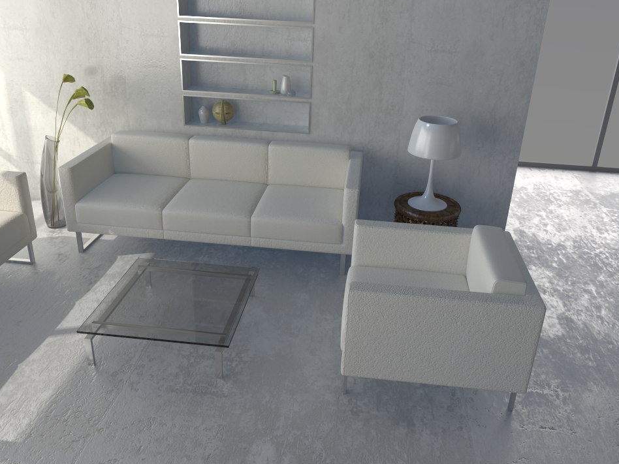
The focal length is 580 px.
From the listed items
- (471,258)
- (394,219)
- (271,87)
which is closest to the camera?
(471,258)

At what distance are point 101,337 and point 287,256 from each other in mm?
1359

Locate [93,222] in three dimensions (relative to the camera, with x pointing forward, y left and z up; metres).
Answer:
(3.73, 1.38, 0.06)

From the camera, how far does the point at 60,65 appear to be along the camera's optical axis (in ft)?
13.8

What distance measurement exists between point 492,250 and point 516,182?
3.14m

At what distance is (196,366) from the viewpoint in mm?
2826

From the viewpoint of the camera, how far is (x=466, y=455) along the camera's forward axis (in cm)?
237

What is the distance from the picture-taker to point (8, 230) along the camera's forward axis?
132 inches

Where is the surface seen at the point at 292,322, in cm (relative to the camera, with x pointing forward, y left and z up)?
(320, 9, -50)

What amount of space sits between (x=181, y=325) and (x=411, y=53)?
2362 millimetres

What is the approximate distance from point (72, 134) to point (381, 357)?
3.12m

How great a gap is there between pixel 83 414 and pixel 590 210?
4231 mm

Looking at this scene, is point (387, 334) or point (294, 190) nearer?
point (387, 334)

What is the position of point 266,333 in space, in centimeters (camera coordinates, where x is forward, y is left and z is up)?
(309, 23, -54)

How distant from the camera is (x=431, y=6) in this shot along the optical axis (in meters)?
3.75

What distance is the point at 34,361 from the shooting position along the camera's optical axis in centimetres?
282

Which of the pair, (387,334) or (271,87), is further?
(271,87)

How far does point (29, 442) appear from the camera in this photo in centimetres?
235

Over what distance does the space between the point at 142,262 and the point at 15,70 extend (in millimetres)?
2001

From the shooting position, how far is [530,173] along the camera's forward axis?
18.8 feet

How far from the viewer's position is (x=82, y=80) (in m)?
4.22

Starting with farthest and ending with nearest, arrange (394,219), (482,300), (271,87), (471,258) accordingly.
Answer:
(271,87), (394,219), (471,258), (482,300)

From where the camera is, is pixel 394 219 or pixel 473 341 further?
pixel 394 219
